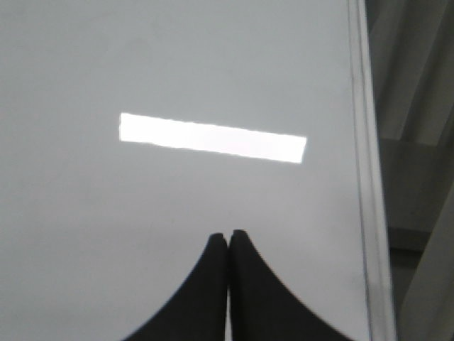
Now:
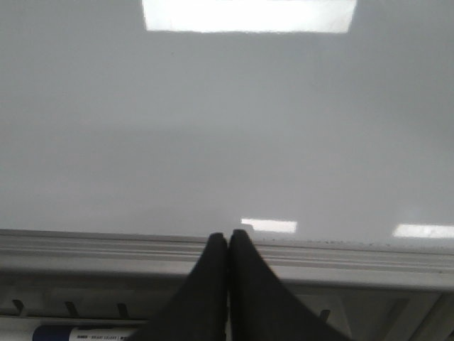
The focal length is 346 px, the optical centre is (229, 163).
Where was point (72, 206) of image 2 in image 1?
out of view
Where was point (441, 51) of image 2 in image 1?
[334, 276]
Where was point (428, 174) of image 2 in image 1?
out of view
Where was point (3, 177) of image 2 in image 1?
out of view
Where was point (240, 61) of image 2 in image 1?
hidden
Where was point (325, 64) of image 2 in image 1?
hidden
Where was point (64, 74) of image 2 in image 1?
[59, 280]
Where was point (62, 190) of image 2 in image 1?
out of view
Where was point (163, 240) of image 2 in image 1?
out of view
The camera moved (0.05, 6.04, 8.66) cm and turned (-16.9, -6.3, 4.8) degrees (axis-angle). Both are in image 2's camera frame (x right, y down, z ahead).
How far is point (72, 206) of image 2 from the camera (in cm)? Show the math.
Match in image 1: out of view, so can't triangulate
Depth ~ 18.0 cm
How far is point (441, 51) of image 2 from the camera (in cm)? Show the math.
Match in image 1: (334, 276)
Lens distortion: small
With the camera's turn undone = (334, 276) rotated by (16.9, 6.3, -4.8) degrees = (376, 162)
Parallax in y = 162 - 51 = 111 px
Pixels from centre = 162 - 163 = -1 px
Depth = (focal length * move down - pixels from centre * move ahead) / parallax = (346 * 6.04 - (-1) * 8.66) / 111 = (2089.84 - (-8.66)) / 111 = 2098.5 / 111 = 18.9 cm
